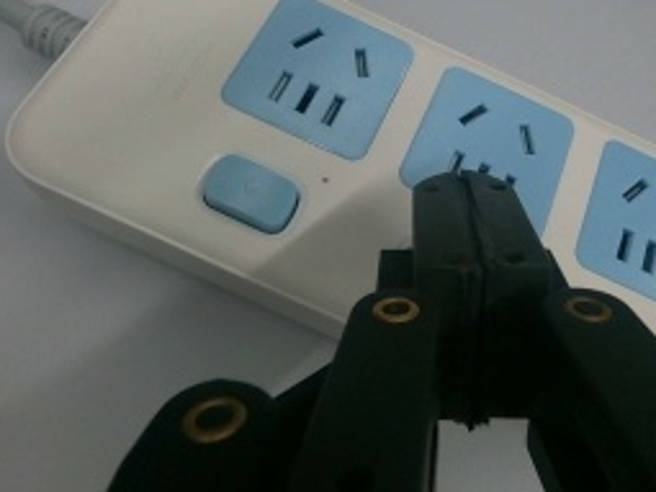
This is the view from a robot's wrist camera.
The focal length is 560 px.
A grasp on the blue switch requires a jaw opening of about 1.2 cm.
The actual length of the blue switch is close to 1.9 cm.
From the viewpoint of this photo, the blue switch is 11.3 cm away.
